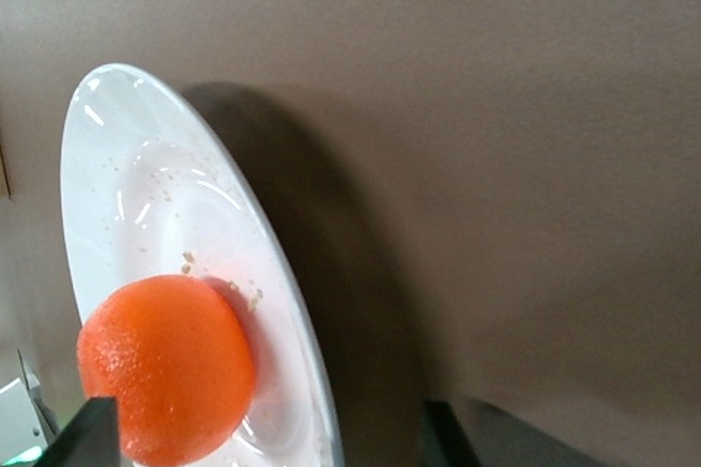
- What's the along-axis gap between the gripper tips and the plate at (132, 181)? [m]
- That'd be 0.107 m.
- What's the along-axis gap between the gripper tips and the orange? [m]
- That'd be 0.037 m.
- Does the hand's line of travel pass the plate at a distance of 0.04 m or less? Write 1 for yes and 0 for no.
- 0
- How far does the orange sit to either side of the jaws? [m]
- Probably 0.039 m to the left.
